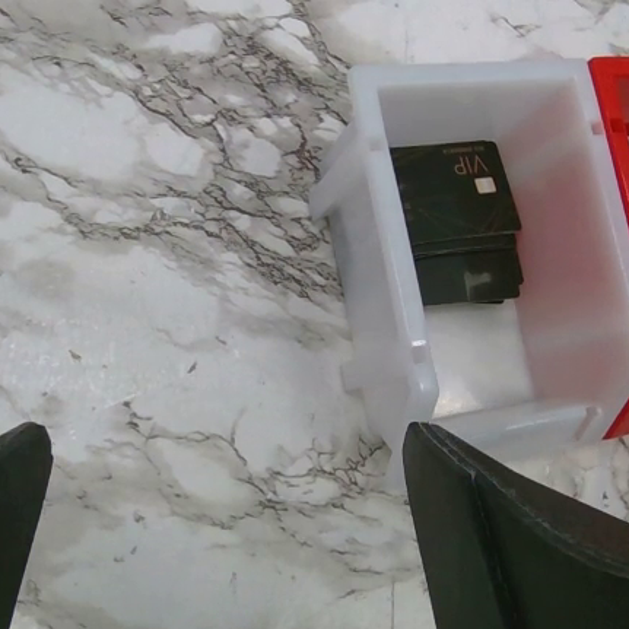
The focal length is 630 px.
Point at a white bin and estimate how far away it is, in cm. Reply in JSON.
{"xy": [518, 371], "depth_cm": 34.6}
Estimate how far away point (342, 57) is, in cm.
35.1
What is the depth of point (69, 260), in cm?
30.2
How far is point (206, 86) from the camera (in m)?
0.331
